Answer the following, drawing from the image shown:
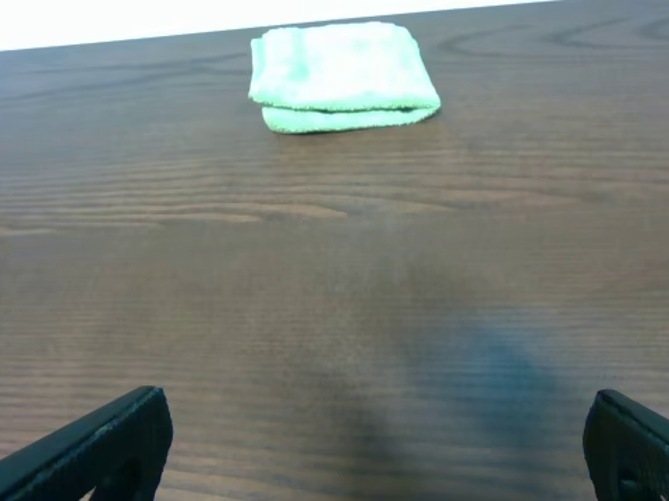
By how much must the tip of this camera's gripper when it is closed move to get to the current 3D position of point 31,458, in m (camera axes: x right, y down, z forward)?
(-0.050, -0.005, -0.028)

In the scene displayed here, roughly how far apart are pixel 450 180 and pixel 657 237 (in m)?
0.136

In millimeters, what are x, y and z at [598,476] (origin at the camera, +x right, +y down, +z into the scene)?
(53, 45, 86)

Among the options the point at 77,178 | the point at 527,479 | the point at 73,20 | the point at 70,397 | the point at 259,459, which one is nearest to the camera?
the point at 527,479

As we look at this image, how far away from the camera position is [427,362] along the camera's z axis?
232 millimetres

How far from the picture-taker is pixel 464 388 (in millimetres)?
218

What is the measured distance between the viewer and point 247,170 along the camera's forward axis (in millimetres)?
369

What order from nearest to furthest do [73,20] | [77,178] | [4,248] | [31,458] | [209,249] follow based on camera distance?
1. [31,458]
2. [209,249]
3. [4,248]
4. [77,178]
5. [73,20]

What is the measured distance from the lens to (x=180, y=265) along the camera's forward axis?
1.010 feet

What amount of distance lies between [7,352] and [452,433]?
0.259 metres

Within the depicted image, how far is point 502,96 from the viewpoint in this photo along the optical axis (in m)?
0.389

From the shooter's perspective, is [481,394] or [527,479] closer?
[527,479]

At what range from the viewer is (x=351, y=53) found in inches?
15.47

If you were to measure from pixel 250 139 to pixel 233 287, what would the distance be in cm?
16.3

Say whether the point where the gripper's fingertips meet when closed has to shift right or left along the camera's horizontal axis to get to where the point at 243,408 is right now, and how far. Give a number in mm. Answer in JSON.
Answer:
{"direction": "left", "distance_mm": 53}

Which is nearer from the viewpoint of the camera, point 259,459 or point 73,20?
point 259,459

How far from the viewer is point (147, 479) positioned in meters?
0.092

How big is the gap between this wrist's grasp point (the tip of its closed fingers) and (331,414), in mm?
136

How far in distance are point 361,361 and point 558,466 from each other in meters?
0.103

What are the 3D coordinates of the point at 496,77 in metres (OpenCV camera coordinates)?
(0.152, -0.163, 0.412)

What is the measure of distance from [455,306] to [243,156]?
223 mm

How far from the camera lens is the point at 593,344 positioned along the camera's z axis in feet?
0.726

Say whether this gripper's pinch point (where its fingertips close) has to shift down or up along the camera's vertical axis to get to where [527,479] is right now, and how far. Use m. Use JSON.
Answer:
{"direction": "down", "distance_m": 0.065}

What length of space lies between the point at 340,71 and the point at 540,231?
0.700ft

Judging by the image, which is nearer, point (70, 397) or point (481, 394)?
point (481, 394)

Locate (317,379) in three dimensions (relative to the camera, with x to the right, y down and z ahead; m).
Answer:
(-0.009, 0.067, 0.236)

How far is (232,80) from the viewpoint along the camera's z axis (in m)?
0.481
